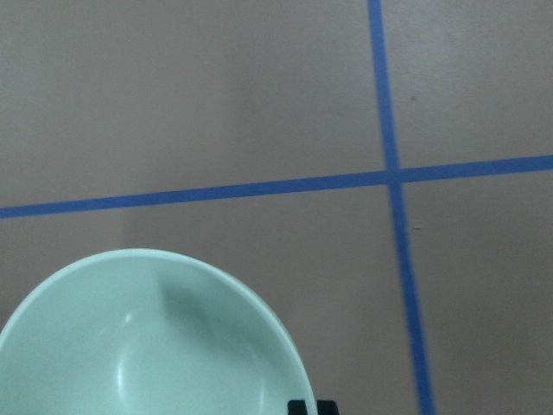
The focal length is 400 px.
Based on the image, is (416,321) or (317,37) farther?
(317,37)

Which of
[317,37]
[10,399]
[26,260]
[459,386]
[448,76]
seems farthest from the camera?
[26,260]

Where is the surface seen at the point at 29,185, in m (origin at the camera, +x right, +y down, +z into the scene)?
(-0.220, -0.018, 0.354)

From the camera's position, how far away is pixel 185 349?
0.630 feet

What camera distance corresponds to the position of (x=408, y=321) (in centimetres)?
27.1

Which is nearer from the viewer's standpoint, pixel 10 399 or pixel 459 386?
pixel 10 399

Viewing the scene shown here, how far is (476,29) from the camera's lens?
289mm

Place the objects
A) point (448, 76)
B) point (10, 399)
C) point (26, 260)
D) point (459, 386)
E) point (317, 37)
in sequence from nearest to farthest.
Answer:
point (10, 399)
point (459, 386)
point (448, 76)
point (317, 37)
point (26, 260)

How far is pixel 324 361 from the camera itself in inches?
11.06

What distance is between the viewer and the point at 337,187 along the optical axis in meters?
0.296

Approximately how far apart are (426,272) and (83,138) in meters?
0.300

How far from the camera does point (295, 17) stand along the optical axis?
32.1 cm

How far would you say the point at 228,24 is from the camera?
33.2cm

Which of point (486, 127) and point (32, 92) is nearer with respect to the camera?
point (486, 127)

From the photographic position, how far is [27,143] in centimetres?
36.0

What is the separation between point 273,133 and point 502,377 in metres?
0.229

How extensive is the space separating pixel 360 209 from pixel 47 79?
0.305 metres

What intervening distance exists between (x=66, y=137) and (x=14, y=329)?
0.231 metres

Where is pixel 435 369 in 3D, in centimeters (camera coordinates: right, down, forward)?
(10.5, 10.8, 26.3)

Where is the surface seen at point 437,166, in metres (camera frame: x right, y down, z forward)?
(0.114, -0.028, 0.281)

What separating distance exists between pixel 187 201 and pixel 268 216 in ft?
0.222

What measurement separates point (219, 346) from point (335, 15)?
0.857 feet

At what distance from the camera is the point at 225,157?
0.317 metres
